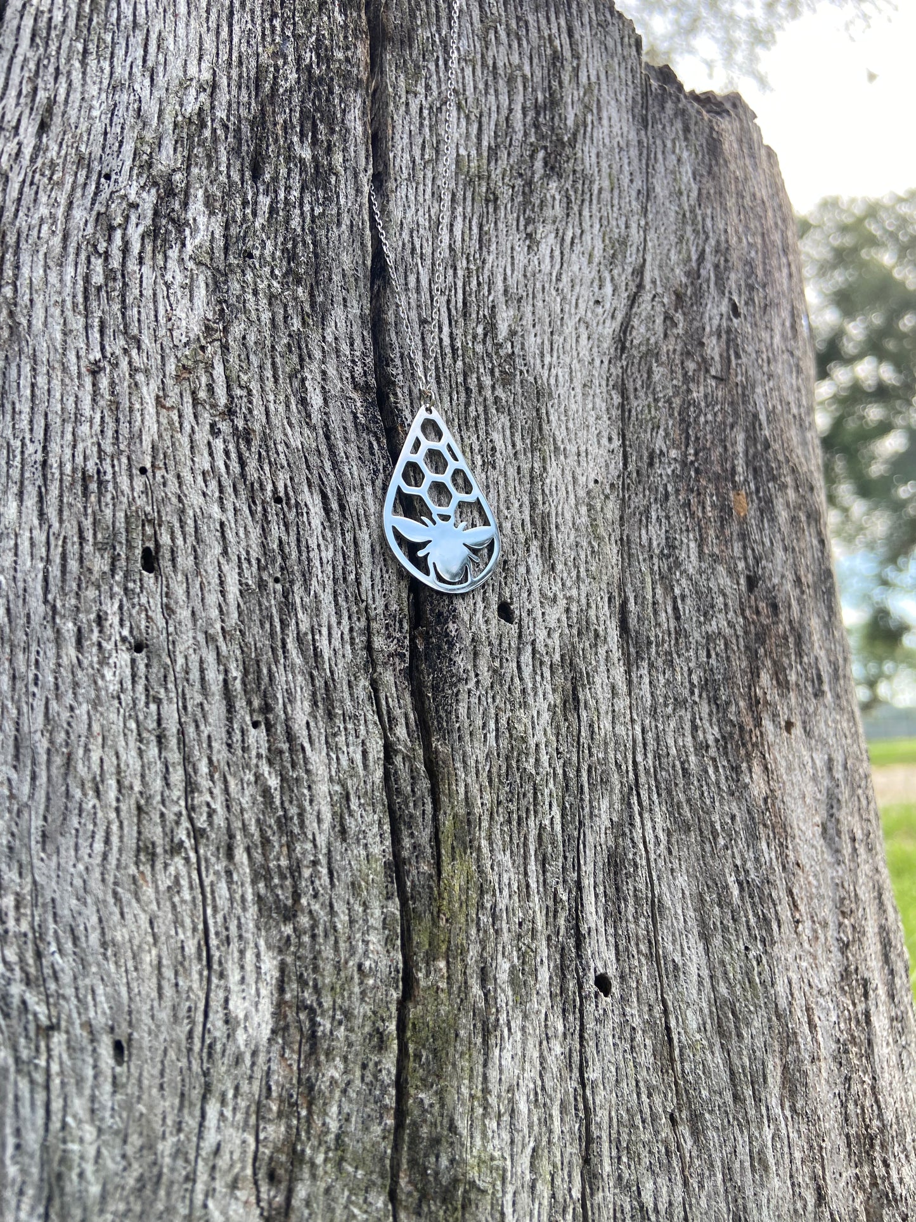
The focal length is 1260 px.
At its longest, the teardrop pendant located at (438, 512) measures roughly three centimetres.
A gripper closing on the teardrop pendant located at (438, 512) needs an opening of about two centimetres.
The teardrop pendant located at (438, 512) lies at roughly twenty-one centimetres from the camera.
